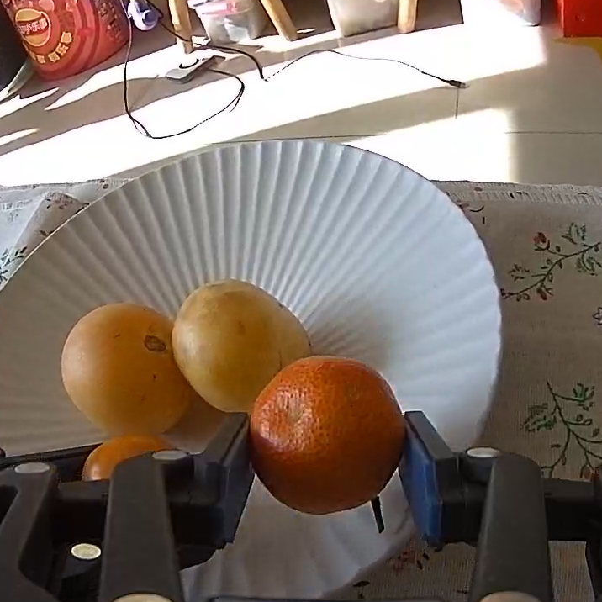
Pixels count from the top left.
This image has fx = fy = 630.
Is the smooth orange fruit at [327, 423] narrow enough for a parallel gripper with a 0.066 metres stroke?
A. No B. Yes
Answer: B
For the smooth orange fruit at [327, 423] to reach the ribbed white plate at [382, 271], which depth direction relative to the camera is needed: farther or closer?
A. closer B. farther
Answer: B
Down or up in the picture: which way must the ribbed white plate at [382, 271] go to end up at the smooth orange fruit at [327, 423]?
A. up B. down
Answer: B
